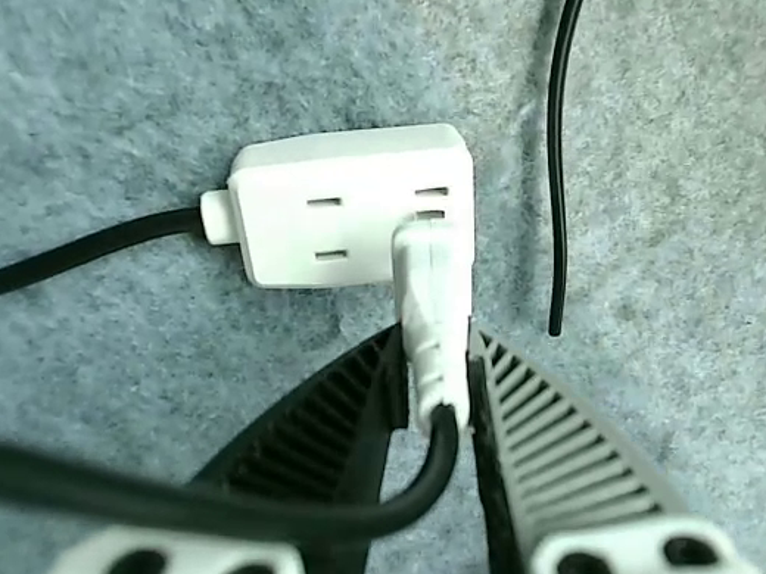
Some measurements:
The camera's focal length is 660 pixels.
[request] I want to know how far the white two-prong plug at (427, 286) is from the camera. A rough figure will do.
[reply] Roughly 12 centimetres from the viewpoint.
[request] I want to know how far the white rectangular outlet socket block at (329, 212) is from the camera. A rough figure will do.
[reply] Roughly 14 centimetres from the viewpoint.
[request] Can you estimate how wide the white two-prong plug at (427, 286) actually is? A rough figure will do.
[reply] About 1 centimetre, judging by the image.
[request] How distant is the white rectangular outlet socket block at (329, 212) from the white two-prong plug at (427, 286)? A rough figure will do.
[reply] Around 3 centimetres, point to point.
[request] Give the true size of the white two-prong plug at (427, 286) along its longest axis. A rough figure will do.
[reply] Roughly 3 centimetres.
